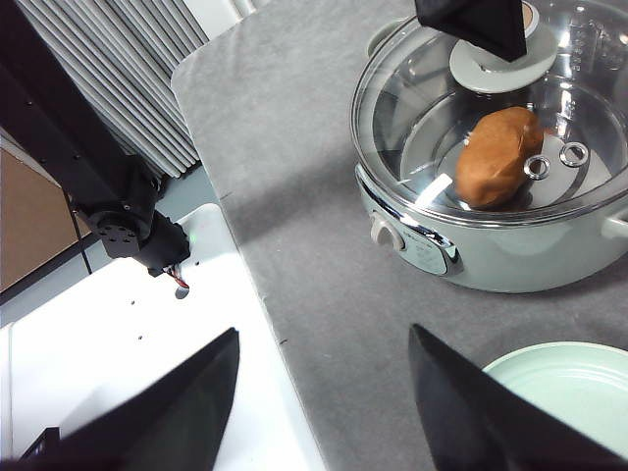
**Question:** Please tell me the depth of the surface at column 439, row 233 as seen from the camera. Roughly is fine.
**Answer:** 0.32 m

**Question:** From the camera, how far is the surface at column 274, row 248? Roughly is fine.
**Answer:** 0.51 m

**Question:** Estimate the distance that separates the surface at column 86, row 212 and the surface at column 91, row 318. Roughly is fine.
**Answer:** 0.18 m

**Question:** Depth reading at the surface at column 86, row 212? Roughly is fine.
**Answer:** 0.44 m

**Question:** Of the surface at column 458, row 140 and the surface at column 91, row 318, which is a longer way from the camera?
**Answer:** the surface at column 91, row 318

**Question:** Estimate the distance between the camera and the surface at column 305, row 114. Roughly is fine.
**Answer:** 0.60 m

